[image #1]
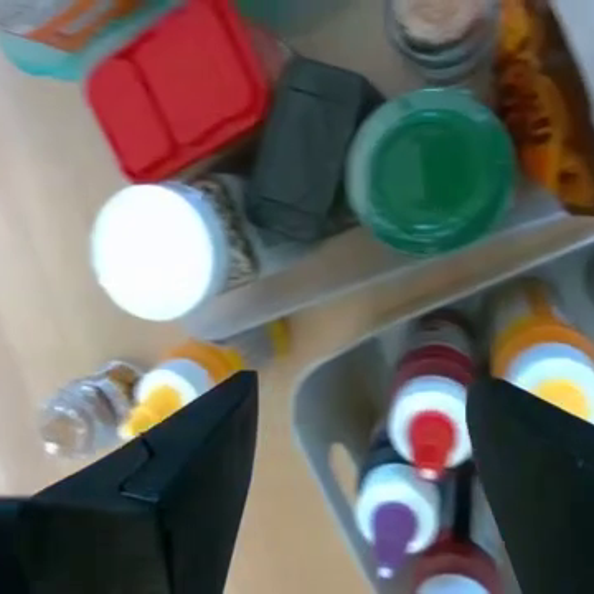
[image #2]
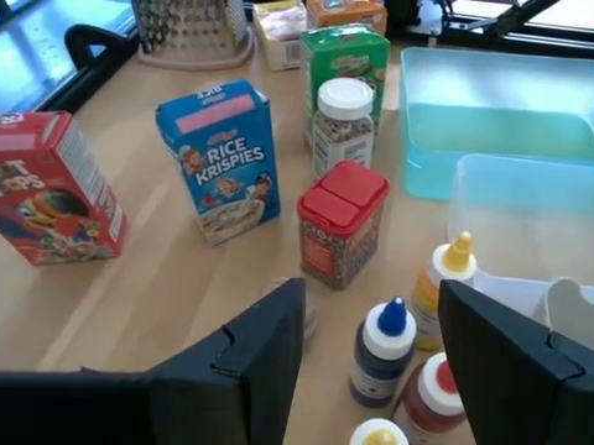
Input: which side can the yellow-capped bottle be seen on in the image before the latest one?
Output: left
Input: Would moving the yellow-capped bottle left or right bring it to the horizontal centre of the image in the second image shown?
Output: left
